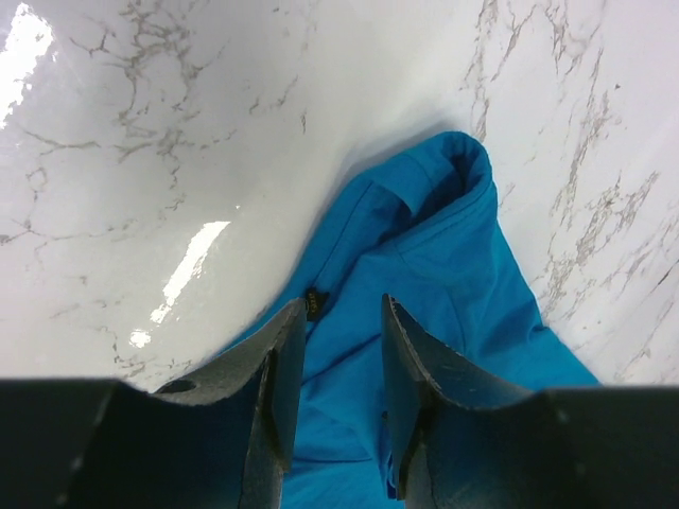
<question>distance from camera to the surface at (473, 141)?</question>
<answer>It's 19.0 cm away.</answer>
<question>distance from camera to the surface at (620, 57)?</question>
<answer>It's 23.8 cm away.</answer>
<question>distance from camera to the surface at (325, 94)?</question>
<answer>It's 16.8 cm away.</answer>
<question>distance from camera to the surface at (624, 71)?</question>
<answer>It's 24.5 cm away.</answer>
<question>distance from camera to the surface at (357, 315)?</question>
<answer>It's 22.0 cm away.</answer>
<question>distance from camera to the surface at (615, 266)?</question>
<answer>It's 35.7 cm away.</answer>
